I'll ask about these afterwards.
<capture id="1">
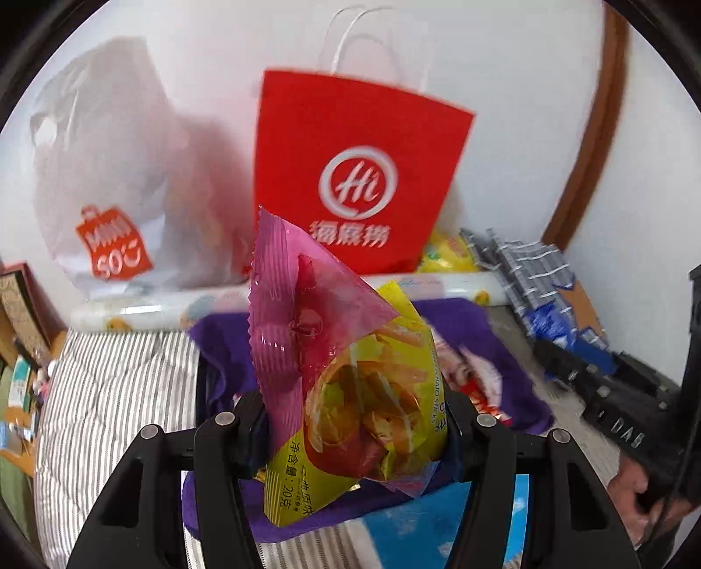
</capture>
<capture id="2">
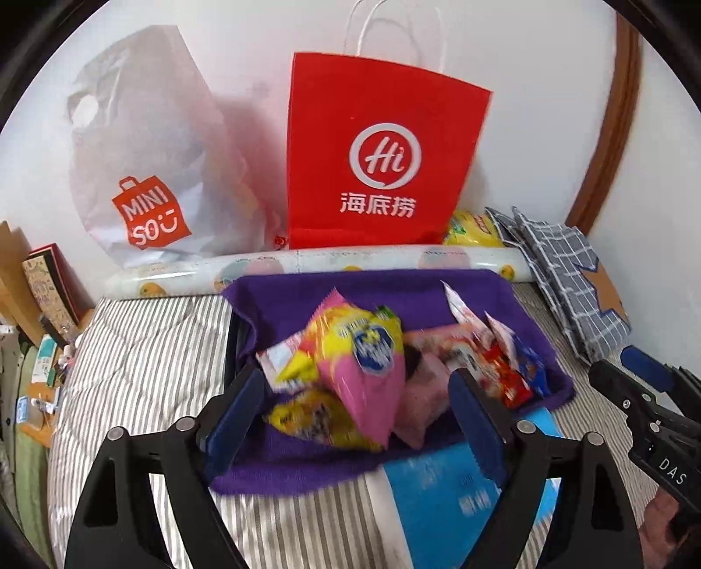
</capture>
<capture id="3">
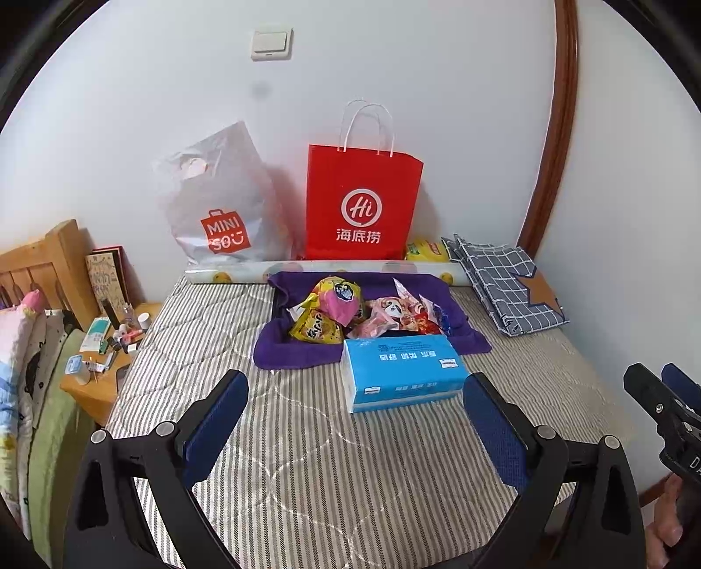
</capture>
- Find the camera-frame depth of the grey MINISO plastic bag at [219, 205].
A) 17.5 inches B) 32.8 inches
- A) 17.5 inches
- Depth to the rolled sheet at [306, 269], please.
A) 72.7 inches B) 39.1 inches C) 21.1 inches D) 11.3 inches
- C) 21.1 inches
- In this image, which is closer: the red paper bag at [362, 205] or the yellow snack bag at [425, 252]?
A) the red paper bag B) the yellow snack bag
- A) the red paper bag
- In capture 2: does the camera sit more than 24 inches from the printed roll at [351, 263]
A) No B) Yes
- A) No
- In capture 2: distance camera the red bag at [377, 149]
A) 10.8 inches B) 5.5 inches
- A) 10.8 inches
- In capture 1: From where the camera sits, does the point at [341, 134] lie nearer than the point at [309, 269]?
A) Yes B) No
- B) No
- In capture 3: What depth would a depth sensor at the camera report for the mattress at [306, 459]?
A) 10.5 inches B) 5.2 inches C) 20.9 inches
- A) 10.5 inches
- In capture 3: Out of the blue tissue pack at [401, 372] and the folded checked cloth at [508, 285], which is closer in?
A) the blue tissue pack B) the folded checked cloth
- A) the blue tissue pack
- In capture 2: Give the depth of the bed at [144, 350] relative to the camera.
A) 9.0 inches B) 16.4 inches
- A) 9.0 inches
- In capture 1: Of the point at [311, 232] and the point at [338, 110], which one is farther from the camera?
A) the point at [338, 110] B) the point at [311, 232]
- B) the point at [311, 232]
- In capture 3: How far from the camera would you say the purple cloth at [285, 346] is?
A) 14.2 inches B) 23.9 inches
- A) 14.2 inches
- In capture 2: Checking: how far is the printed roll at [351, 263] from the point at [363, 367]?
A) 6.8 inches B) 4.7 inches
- A) 6.8 inches
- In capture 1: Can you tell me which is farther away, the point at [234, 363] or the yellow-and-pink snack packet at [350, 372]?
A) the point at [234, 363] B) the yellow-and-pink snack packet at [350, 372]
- A) the point at [234, 363]
